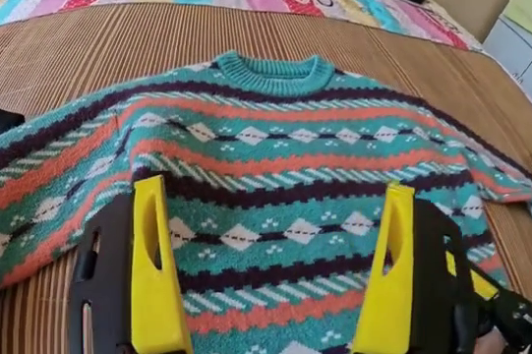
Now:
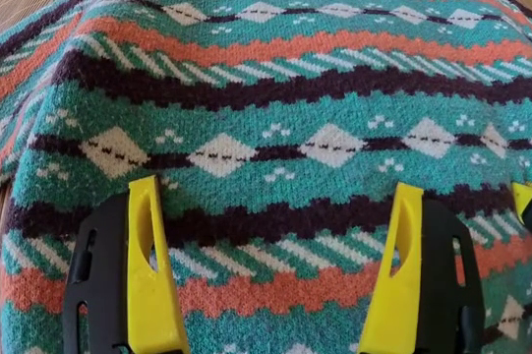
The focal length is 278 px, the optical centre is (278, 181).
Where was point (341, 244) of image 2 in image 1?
[311, 285]
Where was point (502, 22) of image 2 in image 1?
[413, 134]
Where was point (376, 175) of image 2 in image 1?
[328, 246]
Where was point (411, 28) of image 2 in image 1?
[349, 147]
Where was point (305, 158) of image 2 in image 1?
[287, 239]
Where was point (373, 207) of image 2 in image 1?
[327, 264]
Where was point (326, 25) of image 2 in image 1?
[296, 148]
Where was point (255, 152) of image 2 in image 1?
[259, 236]
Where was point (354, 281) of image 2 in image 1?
[320, 304]
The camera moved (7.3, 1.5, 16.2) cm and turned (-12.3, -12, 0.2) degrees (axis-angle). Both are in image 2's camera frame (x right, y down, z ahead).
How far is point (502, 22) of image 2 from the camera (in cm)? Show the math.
Match in image 1: (413, 134)
Lens distortion: too large to triangulate
Estimated depth: about 27.3 cm
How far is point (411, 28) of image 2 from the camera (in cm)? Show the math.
Match in image 1: (349, 147)
Lens distortion: too large to triangulate
Estimated depth: about 28.0 cm
